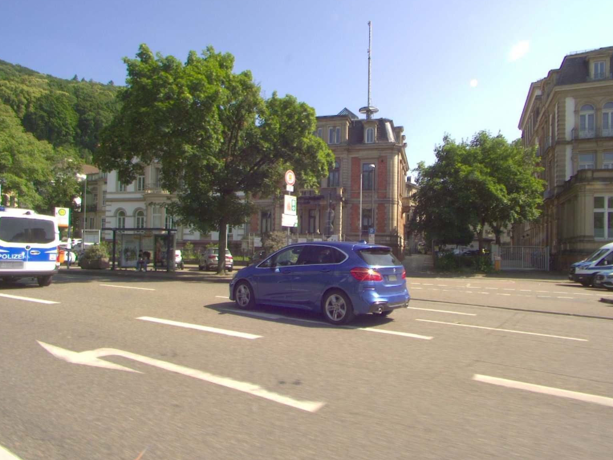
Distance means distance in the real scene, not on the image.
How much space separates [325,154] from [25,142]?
175 feet

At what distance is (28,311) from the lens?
8404 mm

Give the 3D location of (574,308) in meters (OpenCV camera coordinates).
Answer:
(7.40, 2.09, 10.53)

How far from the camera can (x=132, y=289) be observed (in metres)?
12.8

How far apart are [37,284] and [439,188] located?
23772 mm

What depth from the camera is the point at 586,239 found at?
2613 cm

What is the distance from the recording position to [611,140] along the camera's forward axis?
31.5m

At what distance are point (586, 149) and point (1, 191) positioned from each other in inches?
3078

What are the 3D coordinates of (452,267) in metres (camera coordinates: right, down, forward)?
(11.19, 2.77, 29.57)

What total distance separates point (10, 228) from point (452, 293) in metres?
14.8

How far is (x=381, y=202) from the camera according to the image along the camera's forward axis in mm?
36322

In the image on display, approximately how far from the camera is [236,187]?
1847 cm

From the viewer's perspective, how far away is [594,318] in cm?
913

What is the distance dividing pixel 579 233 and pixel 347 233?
60.5 feet

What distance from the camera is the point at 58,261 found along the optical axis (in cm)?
1335

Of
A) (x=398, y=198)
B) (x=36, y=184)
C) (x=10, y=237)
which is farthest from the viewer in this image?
(x=36, y=184)

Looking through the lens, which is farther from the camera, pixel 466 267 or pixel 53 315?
pixel 466 267

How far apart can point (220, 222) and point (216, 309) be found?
11.9 m

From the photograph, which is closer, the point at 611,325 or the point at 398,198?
the point at 611,325

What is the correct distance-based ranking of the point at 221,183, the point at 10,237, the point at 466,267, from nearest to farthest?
the point at 10,237
the point at 221,183
the point at 466,267

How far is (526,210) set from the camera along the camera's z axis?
2747cm

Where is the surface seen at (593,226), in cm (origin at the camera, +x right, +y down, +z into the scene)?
(1962, -19, 2608)

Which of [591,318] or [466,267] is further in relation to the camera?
[466,267]
